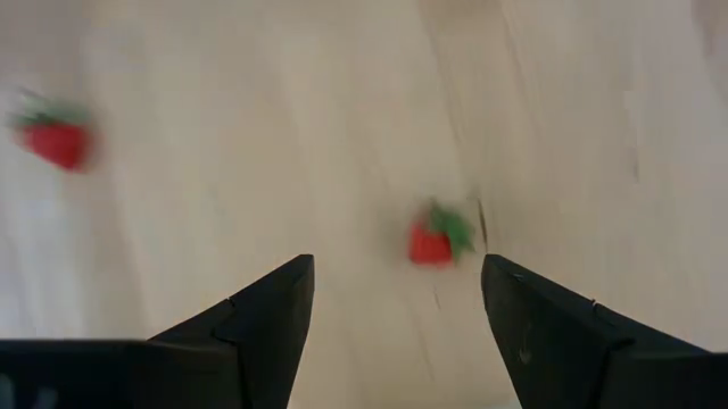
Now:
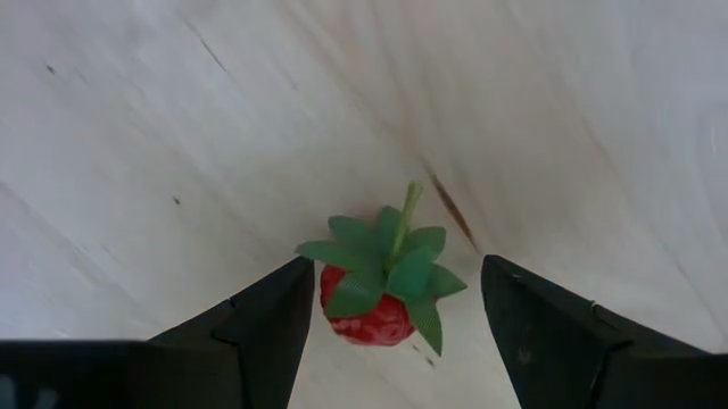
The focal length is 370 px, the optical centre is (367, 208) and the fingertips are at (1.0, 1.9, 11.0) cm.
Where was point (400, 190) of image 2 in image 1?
[455, 204]
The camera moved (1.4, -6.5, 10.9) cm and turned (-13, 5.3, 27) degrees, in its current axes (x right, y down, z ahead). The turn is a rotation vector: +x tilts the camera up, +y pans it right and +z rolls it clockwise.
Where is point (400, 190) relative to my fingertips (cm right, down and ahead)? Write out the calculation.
Same point in image 1: (455, 204)
Lens distortion: small
Corrected for the turn = (455, 204) rotated by (13, -5.3, -27) degrees = (392, 89)
Disparity in y = 89 - 190 = -101 px
Pixels from centre = 89 - 208 = -119 px
Depth = (focal length * move down - pixels from centre * move ahead) / disparity = (370 * (-6.5) - (-119) * 10.9) / (-101) = (-2405 - (-1297.1)) / (-101) = -1107.9 / (-101) = 11.0 cm
Right of the camera = (x - centre x) * depth / focal length = (400 - 367) * 11.0 / 370 = 1.0 cm
Down from the camera = (y - centre y) * depth / focal length = (190 - 208) * 11.0 / 370 = -0.5 cm
From the fingertips = (right, down, depth) - fingertips = (1.0, -0.5, 11.0) - (1.0, 1.9, 11.0) = (0.0, -2.4, 0.0) cm
Would the fingertips close on that exact spot? no
